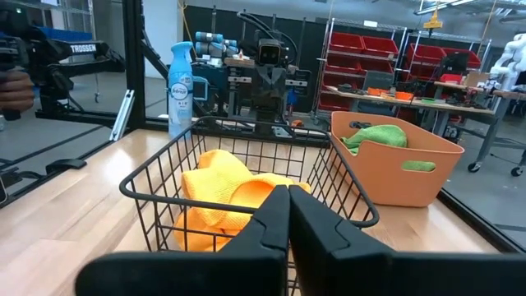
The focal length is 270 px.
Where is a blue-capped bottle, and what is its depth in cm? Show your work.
Pixel: (179, 74)
Edge pixels: (168, 90), (192, 90)
Apparent size = 192 - 168 = 24 px
Actual size ~ 5.6 cm
Distance from the camera = focal length * actual size / apparent size = 270 * 5.6 / 24 = 63.0 cm
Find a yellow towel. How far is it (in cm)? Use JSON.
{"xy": [222, 183], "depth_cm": 30.2}
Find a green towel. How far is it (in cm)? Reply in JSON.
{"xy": [386, 134], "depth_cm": 59.3}
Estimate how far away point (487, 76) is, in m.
2.935
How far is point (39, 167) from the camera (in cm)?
208.1
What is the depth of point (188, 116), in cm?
66.9
